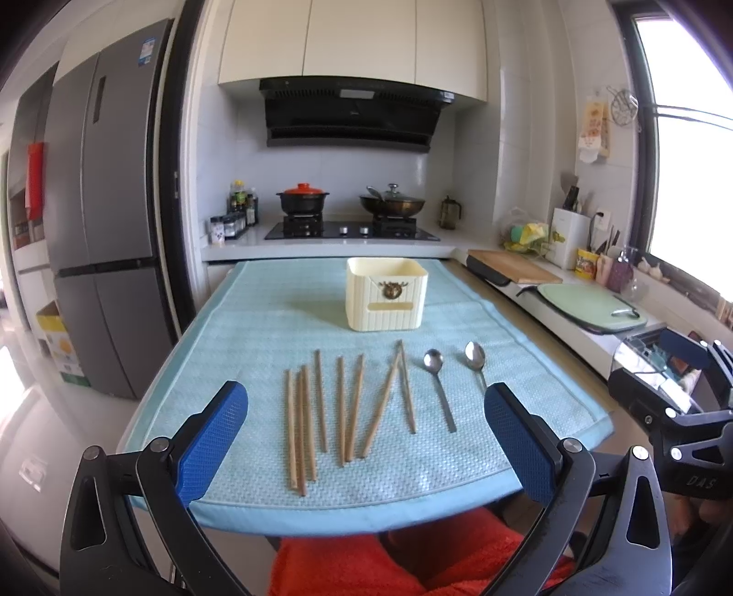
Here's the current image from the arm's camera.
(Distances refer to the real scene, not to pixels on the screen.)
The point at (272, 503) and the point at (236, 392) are 24.2cm apart.
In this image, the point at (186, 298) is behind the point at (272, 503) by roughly 71.3cm.
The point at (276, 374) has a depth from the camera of 45.5cm.
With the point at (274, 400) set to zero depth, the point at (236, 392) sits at -30.0cm.
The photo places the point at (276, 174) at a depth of 139.7cm.
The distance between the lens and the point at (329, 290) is 78.8cm.
